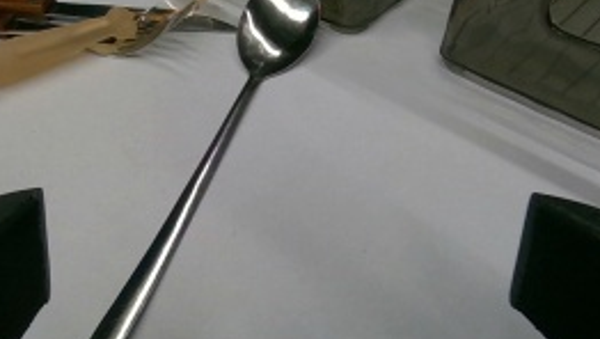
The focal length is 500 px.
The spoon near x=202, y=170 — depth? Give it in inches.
~7.2 inches
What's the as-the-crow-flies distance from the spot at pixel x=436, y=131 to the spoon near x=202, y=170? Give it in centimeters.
~8.9 centimeters
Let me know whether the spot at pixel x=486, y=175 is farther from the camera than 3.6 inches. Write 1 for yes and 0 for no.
1
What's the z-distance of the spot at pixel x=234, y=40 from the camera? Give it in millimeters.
~238 millimeters
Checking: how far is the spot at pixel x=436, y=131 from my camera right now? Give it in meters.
~0.197 meters
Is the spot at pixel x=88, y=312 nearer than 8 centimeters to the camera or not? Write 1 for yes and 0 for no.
0
